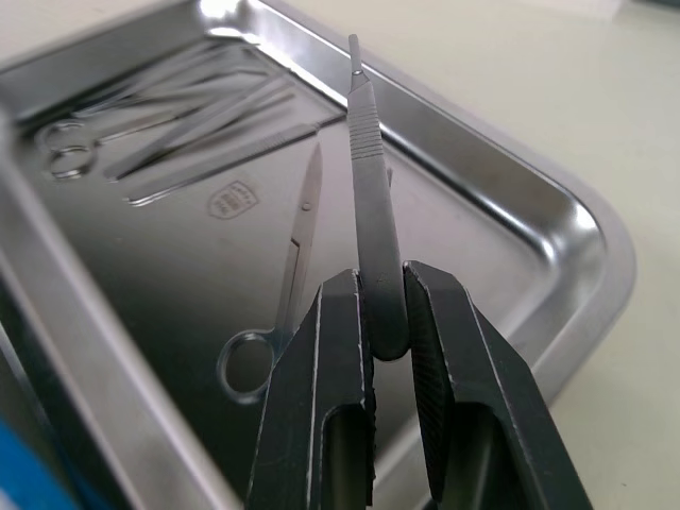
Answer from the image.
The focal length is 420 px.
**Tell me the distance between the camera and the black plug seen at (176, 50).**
No black plug in this image.

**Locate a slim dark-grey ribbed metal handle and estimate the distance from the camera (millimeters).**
(367, 159), 116mm

